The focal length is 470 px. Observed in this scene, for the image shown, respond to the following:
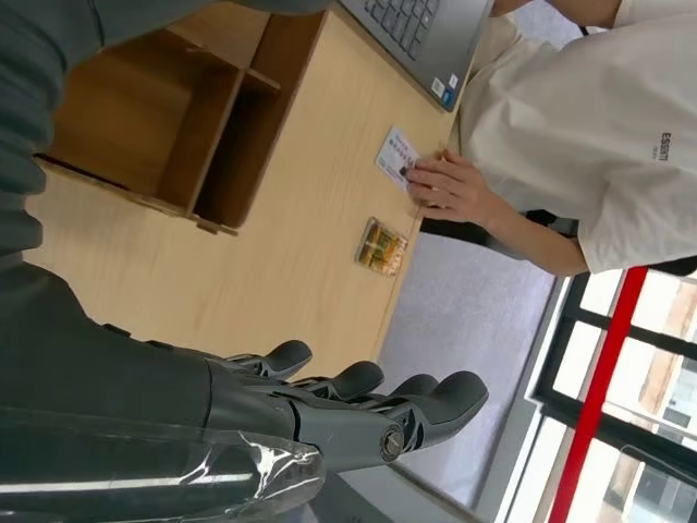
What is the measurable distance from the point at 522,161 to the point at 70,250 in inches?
27.43

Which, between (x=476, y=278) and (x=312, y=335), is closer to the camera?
(x=312, y=335)

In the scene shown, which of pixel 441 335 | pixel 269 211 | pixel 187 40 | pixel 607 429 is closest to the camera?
pixel 187 40

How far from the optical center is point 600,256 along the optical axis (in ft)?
2.52

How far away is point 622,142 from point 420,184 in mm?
376

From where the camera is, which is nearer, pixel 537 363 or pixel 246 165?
pixel 246 165

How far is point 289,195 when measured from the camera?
47.8 cm

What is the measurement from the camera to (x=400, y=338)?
6.711 ft

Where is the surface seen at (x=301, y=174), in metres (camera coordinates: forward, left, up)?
(0.482, 0.048, 0.088)

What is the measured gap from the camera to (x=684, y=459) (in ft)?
8.83

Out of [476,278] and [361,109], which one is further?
[476,278]

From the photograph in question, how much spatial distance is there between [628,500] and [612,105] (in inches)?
122.30

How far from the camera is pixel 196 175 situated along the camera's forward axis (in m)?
0.28

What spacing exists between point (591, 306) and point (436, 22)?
9.772 ft

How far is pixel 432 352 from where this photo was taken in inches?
89.01

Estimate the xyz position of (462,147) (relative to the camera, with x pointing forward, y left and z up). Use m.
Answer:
(0.805, -0.196, 0.196)

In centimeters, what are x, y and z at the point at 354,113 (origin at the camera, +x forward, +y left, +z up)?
(51.7, -0.7, 16.2)

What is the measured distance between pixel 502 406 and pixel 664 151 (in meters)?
2.70

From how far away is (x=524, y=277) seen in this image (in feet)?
8.81

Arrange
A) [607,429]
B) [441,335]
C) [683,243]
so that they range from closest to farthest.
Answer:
[683,243], [441,335], [607,429]

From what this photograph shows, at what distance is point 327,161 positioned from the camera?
0.50 m

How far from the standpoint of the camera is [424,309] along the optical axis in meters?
2.11

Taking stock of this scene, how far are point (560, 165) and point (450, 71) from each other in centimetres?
28.9
